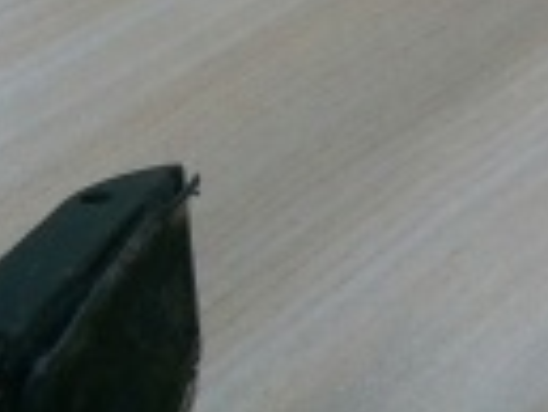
[request] What is the distance between pixel (231, 129) and pixel (65, 346), measured point to point? Measure in millimetres.
[reply] 84
[request] distance camera pixel (78, 6)
Measure in millimetres.
[reply] 174
[request] Tell me the distance from the camera to pixel (231, 129). Measure in millimetres.
[reply] 155
[request] Estimate depth: pixel (65, 346). Measure in millimetres.
[reply] 75
